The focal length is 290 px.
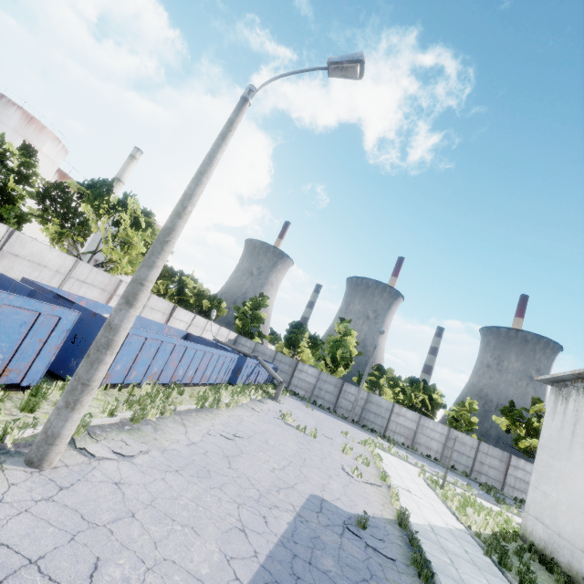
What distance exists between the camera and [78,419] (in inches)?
212

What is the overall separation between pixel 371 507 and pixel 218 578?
743 cm

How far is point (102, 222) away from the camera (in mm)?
19641

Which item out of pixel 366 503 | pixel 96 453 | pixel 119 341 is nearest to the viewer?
pixel 119 341

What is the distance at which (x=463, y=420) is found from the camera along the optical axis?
114ft

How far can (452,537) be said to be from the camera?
10516mm

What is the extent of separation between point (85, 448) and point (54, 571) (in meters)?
2.92

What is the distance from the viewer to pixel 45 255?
1315 cm

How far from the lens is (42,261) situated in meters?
13.1

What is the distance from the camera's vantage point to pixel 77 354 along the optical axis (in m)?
9.09

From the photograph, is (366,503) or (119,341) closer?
(119,341)

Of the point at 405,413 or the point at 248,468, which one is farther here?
the point at 405,413

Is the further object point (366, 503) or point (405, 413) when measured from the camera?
point (405, 413)

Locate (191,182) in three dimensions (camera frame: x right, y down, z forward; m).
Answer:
(-2.21, -2.41, 6.40)

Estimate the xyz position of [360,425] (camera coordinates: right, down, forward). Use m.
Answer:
(7.41, 14.38, 31.41)

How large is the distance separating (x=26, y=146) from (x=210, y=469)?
1858 cm

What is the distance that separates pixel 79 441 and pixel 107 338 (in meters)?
2.68

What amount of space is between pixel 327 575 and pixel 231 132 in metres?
9.47

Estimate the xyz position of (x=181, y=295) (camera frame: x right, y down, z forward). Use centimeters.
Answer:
(-939, 27, 2472)

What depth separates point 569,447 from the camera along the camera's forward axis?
13.5m

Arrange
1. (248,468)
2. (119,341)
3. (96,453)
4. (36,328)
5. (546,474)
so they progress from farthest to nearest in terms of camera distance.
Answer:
1. (546,474)
2. (248,468)
3. (36,328)
4. (96,453)
5. (119,341)

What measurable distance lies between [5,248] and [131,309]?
1049 centimetres

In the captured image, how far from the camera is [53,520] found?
421cm
